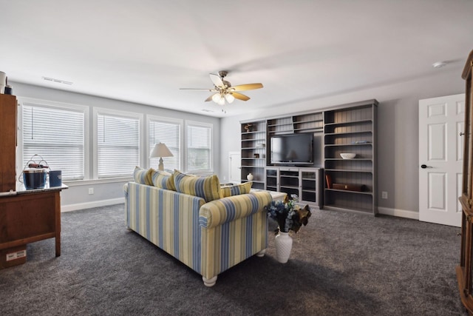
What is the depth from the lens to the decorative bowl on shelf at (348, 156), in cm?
427.7
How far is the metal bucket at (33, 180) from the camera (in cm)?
228.5
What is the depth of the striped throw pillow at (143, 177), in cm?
282.5
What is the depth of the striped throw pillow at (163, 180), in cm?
247.9
